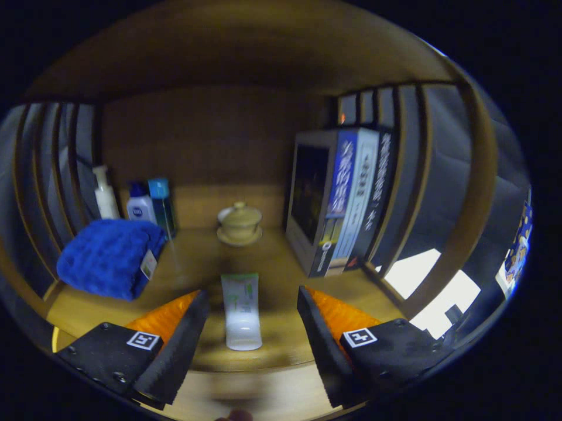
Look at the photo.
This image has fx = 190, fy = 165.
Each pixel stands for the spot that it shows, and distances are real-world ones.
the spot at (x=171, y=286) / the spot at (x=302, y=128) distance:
17 inches.
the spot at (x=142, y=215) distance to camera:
12 inches.
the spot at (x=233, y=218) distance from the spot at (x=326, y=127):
13 inches.
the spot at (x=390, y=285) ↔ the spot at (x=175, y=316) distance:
12 inches.
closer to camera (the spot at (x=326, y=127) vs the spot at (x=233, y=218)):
The spot at (x=233, y=218).
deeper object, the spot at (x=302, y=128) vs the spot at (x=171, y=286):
The spot at (x=302, y=128).
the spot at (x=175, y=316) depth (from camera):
3 inches.
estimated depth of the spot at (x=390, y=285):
10 inches.
